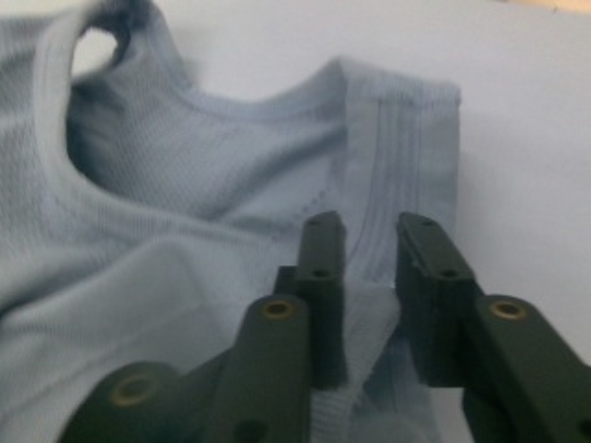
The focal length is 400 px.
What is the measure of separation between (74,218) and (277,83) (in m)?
0.119

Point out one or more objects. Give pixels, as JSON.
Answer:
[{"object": "shoulder strap", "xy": [403, 139]}]

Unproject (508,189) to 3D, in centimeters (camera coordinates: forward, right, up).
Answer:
(16.4, 9.1, 1.4)

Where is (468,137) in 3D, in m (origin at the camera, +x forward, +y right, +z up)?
(0.181, 0.081, 0.039)

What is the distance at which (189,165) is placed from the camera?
0.627 feet

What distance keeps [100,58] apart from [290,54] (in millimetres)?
118

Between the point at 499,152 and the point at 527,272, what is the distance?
0.059 meters

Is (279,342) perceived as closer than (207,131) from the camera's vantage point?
Yes

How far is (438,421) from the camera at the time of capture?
109 millimetres

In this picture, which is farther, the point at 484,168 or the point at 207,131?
the point at 207,131

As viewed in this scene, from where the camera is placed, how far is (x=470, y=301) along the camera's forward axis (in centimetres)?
7.3

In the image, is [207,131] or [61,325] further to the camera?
[207,131]

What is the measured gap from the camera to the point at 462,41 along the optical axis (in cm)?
21.3

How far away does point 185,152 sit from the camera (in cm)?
19.7

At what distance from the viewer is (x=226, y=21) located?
255mm

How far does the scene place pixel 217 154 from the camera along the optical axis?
192 millimetres

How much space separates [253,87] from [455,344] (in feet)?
0.601

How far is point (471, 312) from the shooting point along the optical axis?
0.070 metres
